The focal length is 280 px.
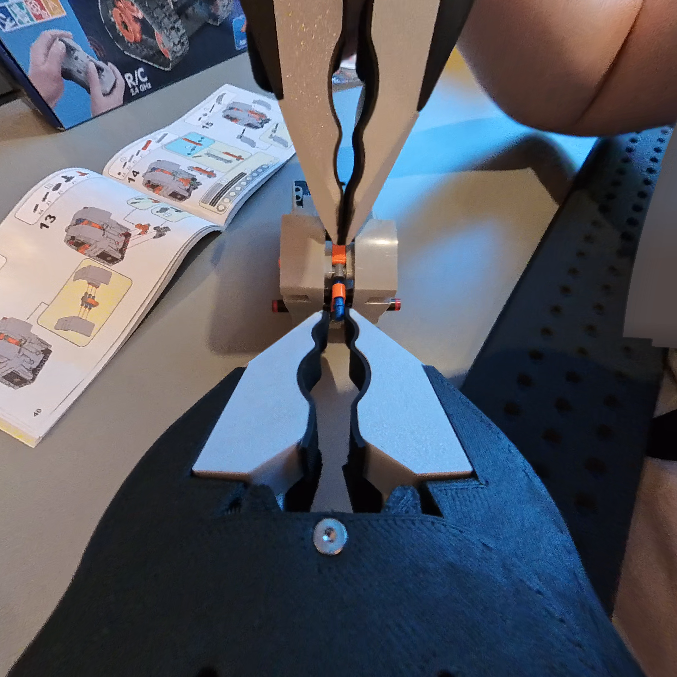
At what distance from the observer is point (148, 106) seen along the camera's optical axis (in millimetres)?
295

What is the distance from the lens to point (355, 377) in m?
0.108

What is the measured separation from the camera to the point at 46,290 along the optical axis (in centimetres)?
18.9

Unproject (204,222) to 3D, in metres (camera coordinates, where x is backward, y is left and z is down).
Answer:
(-0.218, 0.103, -0.089)

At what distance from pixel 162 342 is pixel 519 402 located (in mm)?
226

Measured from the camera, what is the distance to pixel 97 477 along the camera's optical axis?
15.2cm

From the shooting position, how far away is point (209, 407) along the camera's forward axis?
0.081m

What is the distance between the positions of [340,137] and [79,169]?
23.8 centimetres

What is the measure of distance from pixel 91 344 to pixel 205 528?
18.7 cm

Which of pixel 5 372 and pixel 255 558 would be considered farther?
pixel 5 372

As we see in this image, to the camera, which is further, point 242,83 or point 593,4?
point 242,83

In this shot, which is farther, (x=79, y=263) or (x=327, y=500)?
(x=79, y=263)

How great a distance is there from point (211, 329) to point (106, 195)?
134 mm

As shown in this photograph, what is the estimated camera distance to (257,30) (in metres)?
0.103

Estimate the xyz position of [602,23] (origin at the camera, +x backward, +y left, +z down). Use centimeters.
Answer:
(-20.5, -19.1, -22.7)

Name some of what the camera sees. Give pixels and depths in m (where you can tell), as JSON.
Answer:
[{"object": "open instruction booklet", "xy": [109, 257], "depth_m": 0.195}, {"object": "blue pin", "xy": [337, 305]}, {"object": "small grey brick model", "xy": [377, 263], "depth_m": 0.154}, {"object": "blue toy box", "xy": [109, 55], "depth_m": 0.262}, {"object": "black perforated board", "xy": [586, 330], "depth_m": 0.189}]

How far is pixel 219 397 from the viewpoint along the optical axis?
0.084 m

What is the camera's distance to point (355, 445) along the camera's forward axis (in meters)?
0.072
